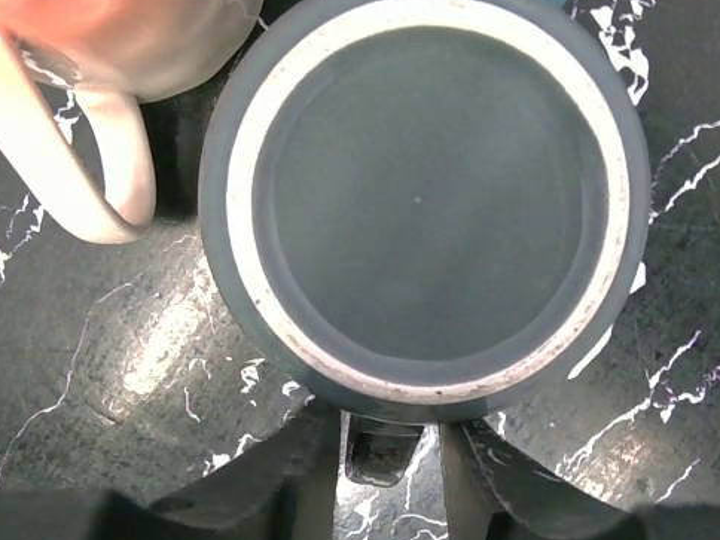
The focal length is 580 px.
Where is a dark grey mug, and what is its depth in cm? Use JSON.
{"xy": [427, 189], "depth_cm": 10.7}
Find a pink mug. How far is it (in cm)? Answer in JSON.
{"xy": [101, 11], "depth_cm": 10.9}
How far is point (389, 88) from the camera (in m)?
0.104
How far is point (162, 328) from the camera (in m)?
0.192
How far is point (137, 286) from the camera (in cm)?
18.8
